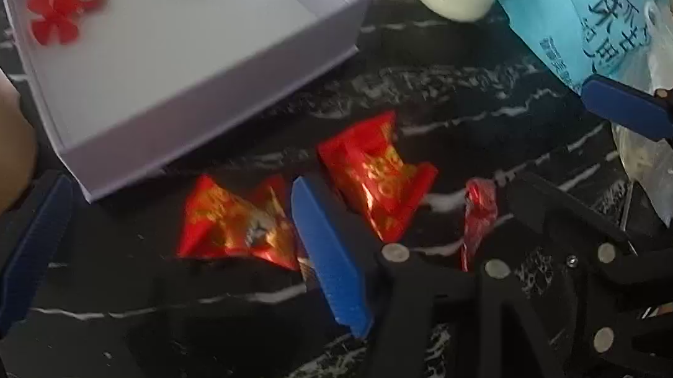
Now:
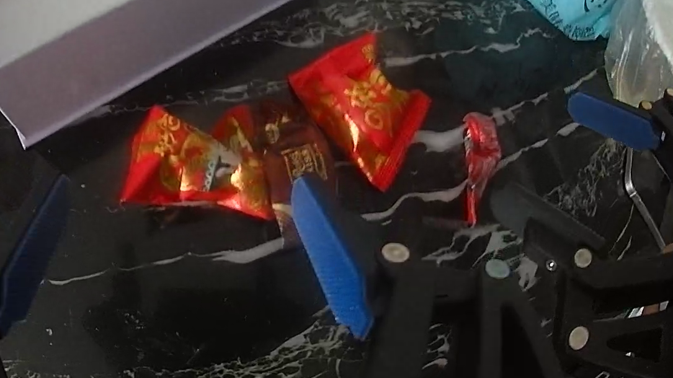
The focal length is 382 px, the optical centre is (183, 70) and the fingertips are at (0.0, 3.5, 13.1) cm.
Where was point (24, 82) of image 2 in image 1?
[94, 153]
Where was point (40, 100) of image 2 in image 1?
[105, 165]
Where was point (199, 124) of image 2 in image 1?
[242, 192]
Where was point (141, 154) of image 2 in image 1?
[195, 218]
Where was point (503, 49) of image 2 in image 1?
[512, 113]
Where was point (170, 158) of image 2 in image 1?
[219, 223]
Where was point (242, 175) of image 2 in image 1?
[275, 236]
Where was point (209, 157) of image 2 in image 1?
[250, 222]
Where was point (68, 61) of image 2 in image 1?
[134, 137]
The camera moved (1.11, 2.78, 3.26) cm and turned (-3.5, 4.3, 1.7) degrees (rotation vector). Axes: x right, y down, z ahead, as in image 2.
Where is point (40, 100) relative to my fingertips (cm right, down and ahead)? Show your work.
Same point in image 1: (105, 165)
Lens distortion: small
With the camera's turn undone = (105, 165) rotated by (3.5, -4.3, -1.7) degrees = (78, 145)
Parallax in y = 145 - 100 = 45 px
Pixels from centre = 145 - 70 = 75 px
Depth = (focal length · move down - pixels from centre · move ahead) / parallax = (382 · 2.78 - 75 · 3.26) / 45 = (1061.96 - 244.5) / 45 = 817.46 / 45 = 18.2 cm
Right of the camera ≈ -7.1 cm
Down from the camera ≈ 1.5 cm
Offset = (right, down, depth) - fingertips = (-7.1, 1.5, 18.2) - (0.0, 3.5, 13.1) = (-7.1, -2.0, 5.1) cm
Between the fingers? no
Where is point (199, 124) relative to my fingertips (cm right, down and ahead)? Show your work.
Same point in image 1: (242, 192)
Lens distortion: too large to triangulate
Depth by eye ≈ 19.1 cm
Right of the camera = (x - centre x) · depth / focal length = (199 - 183) · 19.1 / 382 = 0.8 cm
Down from the camera = (y - centre y) · depth / focal length = (124 - 70) · 19.1 / 382 = 2.7 cm
Offset = (right, down, depth) - fingertips = (0.8, 2.7, 19.1) - (0.0, 3.5, 13.1) = (0.8, -0.8, 6.0) cm
Between the fingers? no
